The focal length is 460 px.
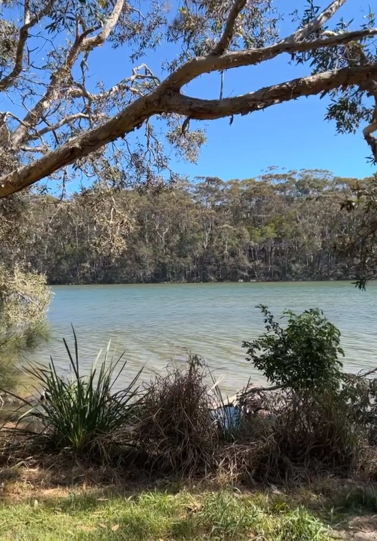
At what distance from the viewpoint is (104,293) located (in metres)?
40.2

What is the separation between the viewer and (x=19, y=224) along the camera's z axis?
24.7 feet

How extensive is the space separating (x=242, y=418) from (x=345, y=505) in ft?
3.99

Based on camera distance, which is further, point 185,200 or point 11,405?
point 185,200

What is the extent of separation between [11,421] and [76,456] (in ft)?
5.10

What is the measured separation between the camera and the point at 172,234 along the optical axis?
174 feet

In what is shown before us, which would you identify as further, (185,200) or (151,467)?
(185,200)

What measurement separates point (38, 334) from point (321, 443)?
6.89 m

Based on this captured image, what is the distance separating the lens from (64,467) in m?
3.26

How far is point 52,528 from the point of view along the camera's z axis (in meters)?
2.29

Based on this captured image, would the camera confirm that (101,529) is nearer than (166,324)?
Yes

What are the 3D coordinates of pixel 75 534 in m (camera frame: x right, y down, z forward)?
(-0.54, 1.27, 2.22)

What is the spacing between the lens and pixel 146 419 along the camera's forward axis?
3.40 meters

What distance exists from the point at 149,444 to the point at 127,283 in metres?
53.3

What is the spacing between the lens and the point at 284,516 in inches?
91.5

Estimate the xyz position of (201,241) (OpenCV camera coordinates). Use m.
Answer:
(1.46, -3.40, 53.53)

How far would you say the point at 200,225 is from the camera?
172ft

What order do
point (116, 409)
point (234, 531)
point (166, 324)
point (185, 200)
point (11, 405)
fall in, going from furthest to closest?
point (185, 200) → point (166, 324) → point (11, 405) → point (116, 409) → point (234, 531)

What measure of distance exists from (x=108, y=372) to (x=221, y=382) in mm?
3854

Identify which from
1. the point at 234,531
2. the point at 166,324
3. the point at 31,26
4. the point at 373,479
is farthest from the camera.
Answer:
the point at 166,324

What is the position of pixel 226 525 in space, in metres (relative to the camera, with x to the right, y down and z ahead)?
(0.19, 1.24, 2.25)

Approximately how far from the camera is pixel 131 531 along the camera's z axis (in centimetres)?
226

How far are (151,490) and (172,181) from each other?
18.3 feet
